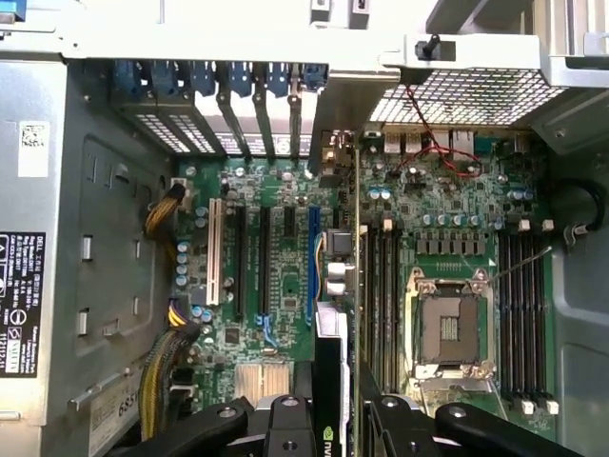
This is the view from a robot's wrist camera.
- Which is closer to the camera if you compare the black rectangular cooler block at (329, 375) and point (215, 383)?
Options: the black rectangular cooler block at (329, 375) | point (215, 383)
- the black rectangular cooler block at (329, 375)
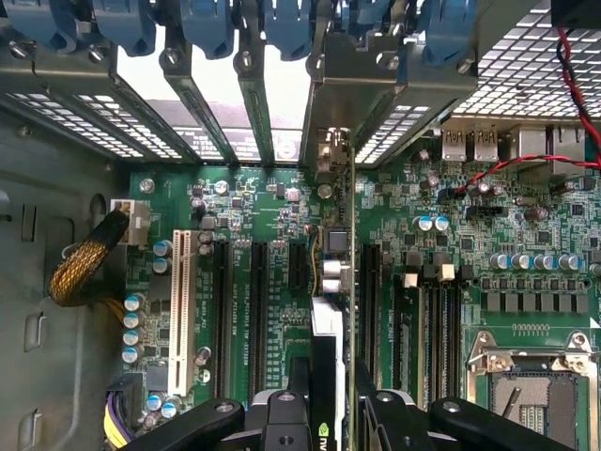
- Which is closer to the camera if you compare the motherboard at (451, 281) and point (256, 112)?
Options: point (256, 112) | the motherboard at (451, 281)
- point (256, 112)
